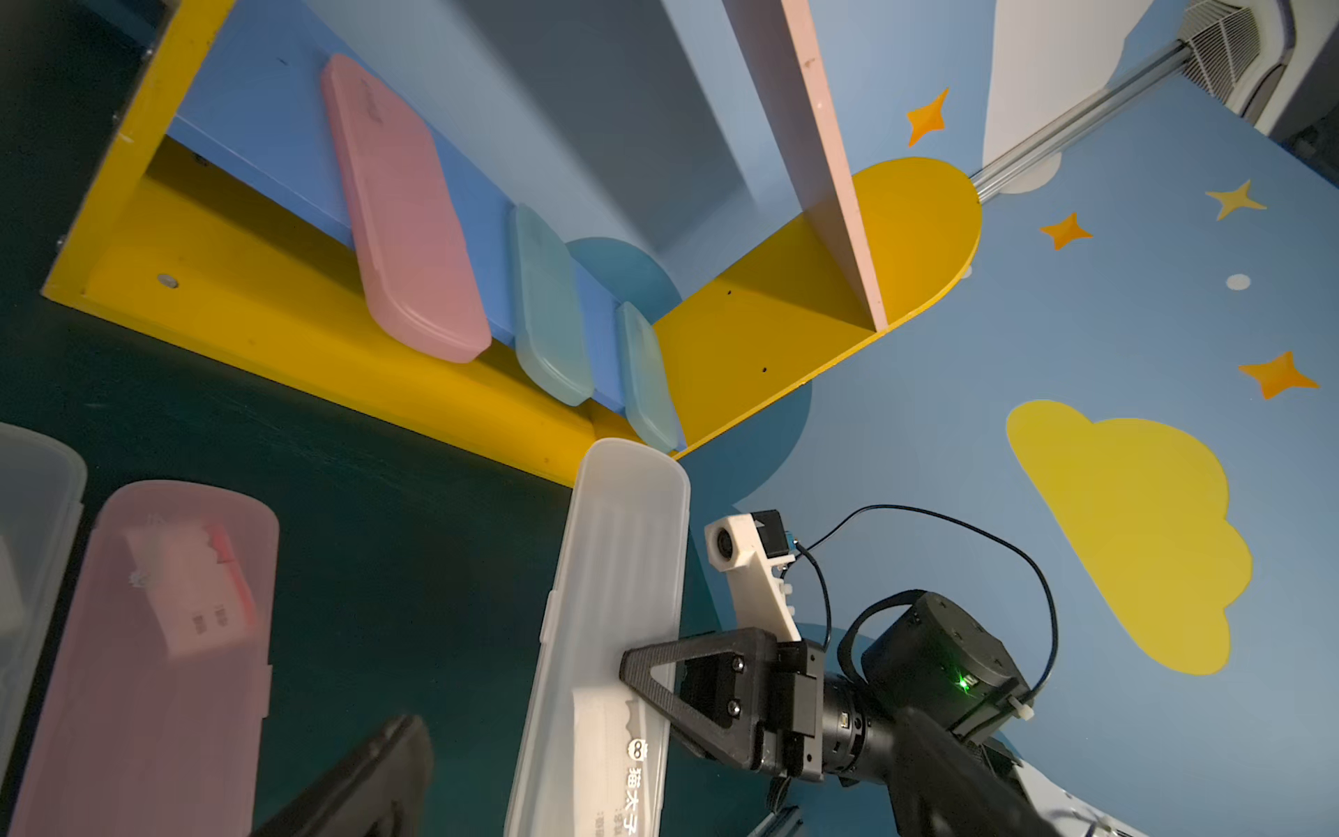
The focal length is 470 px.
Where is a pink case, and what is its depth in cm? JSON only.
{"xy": [420, 289], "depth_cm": 27.5}
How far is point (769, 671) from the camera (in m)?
0.272
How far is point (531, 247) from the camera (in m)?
0.422
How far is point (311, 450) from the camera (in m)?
0.345
